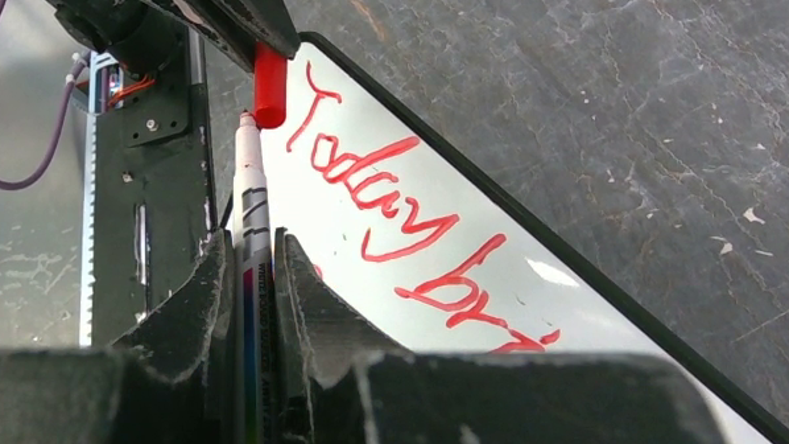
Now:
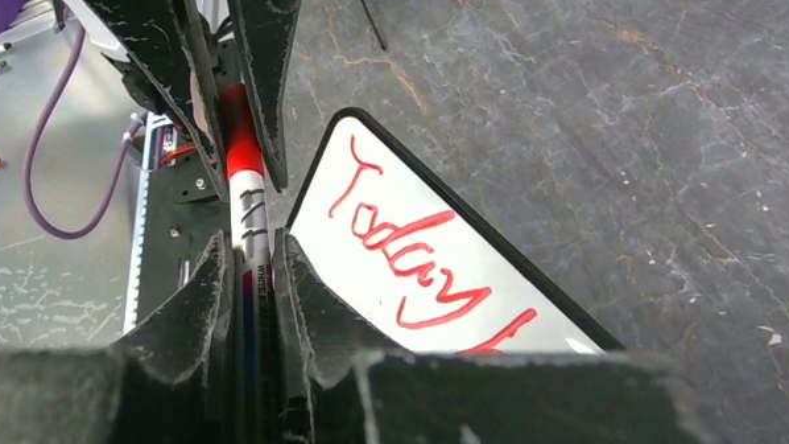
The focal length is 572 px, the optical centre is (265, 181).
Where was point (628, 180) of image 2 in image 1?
[588, 99]
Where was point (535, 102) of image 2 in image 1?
[494, 22]
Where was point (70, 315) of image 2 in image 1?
[24, 269]
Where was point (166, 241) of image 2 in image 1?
[119, 186]
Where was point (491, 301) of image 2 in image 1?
[459, 229]
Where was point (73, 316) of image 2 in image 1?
[26, 271]
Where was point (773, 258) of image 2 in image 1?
[727, 169]
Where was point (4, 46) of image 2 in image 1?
out of view
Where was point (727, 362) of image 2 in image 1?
[682, 274]
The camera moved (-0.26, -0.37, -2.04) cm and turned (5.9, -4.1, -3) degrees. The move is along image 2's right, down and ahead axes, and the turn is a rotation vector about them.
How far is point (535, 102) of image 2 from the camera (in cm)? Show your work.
In image 1: (494, 22)
Lens distortion: small
Corrected for the turn = (494, 22) rotated by (-5.9, 4.1, 3) degrees = (544, 93)
Shift in x = 544 − 535 = 9 px, too small to triangulate
Depth by eye ≈ 46.4 cm
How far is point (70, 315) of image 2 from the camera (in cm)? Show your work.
In image 1: (24, 269)
Lens distortion: small
Corrected for the turn = (24, 269) rotated by (-5.9, 4.1, 3) degrees = (61, 315)
Shift in x = 61 − 70 = -9 px, too small to triangulate
Depth by eye ≈ 55.6 cm
